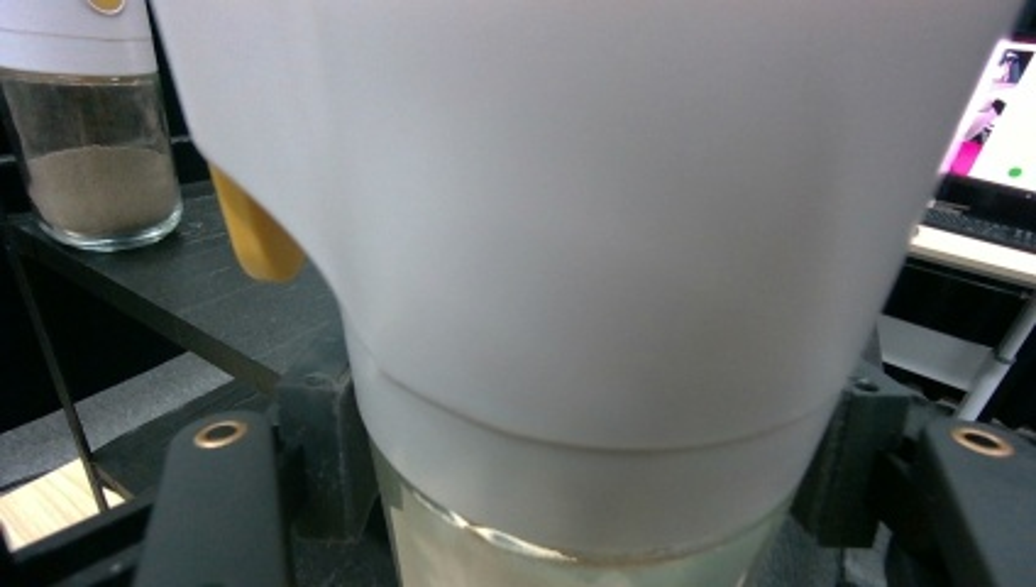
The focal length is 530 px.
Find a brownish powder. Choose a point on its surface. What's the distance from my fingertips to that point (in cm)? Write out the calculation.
Where the fingertips would meet: at (559, 324), depth ≈ 11.2 cm
Brownish powder: at (101, 189), depth ≈ 23.8 cm
Forward = object depth - fingertip depth = 23.8 - 11.2 = 12.6 cm
Right of the fingertips ≈ -19.6 cm
Down from the fingertips ≈ -5.3 cm
Distance = √(forward² + right² + down²) = √(12.6² + (-19.6)² + (-5.3)²) = 23.9 cm
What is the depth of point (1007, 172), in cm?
121.4
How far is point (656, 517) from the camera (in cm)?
6.2
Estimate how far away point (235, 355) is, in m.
0.200
